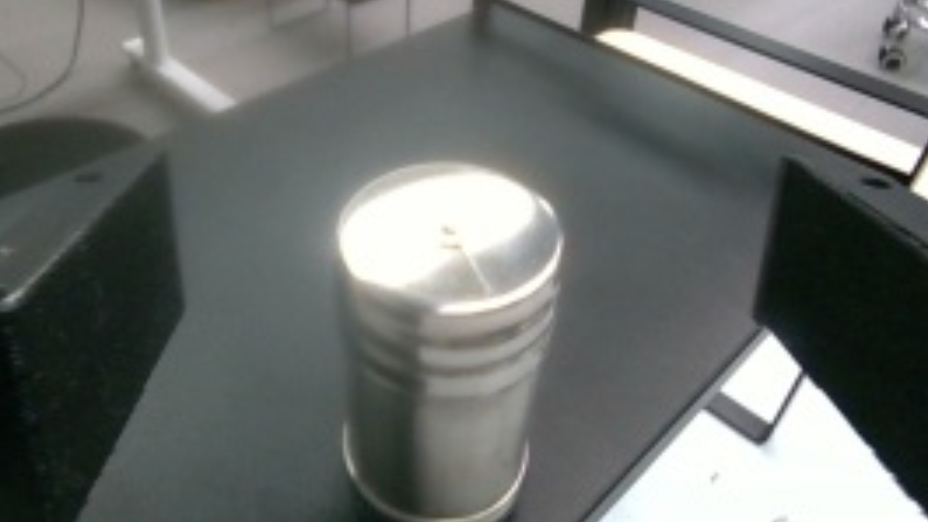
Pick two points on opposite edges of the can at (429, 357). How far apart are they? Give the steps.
Actual size ~ 3.5 cm
Opposite edges: (348, 357), (544, 357)
Size in pixels = 544 - 348 = 196 px
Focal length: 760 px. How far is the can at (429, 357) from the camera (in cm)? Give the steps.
Distance = focal length * actual size / size in pixels = 760 * 3.5 / 196 = 13.6 cm
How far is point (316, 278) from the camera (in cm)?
23.3
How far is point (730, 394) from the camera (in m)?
0.38
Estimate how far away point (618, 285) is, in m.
0.23
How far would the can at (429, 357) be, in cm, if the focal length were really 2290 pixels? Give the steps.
Distance = focal length * actual size / size in pixels = 2290 * 3.5 / 196 = 40.9 cm
